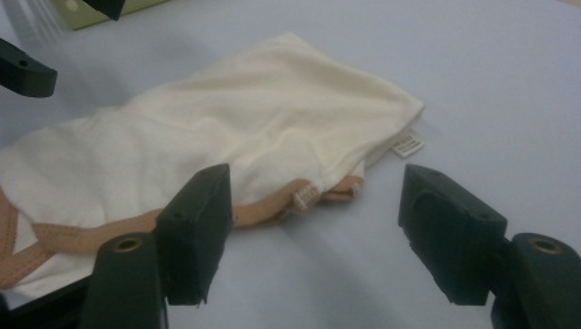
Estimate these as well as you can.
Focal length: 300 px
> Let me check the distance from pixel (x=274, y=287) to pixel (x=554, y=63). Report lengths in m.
That's roughly 0.273 m.
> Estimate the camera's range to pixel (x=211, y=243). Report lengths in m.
Depth: 0.078 m.
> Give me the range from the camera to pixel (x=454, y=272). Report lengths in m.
It's roughly 0.072 m from the lens.
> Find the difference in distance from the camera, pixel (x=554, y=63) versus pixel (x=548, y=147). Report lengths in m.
0.053 m farther.
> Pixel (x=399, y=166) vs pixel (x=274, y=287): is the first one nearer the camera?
No.
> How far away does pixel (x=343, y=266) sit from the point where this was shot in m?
0.140 m from the camera.
